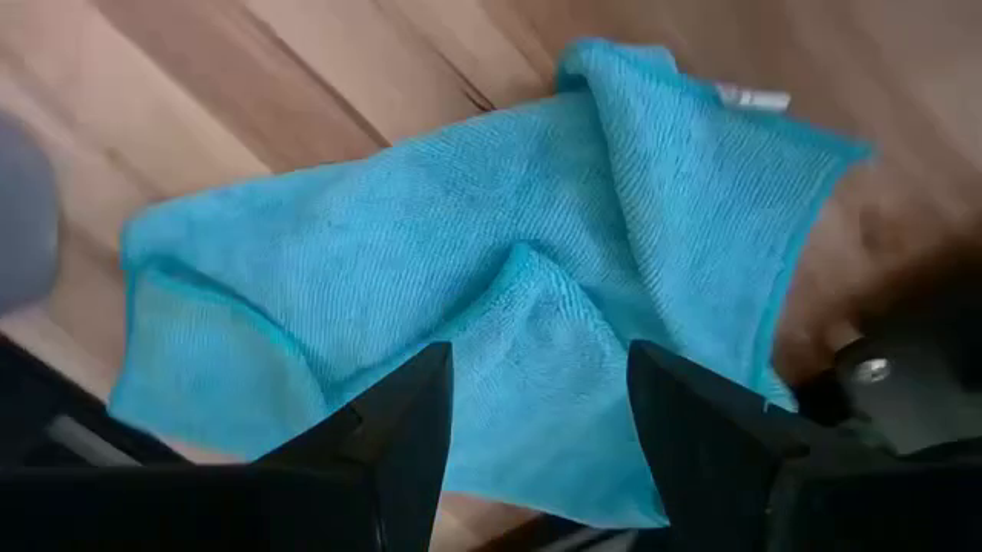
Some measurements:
the blue towel @ 491,276 left or right of hand = left
the blue towel @ 491,276 depth along approach from fingertips (cm) = 8.1
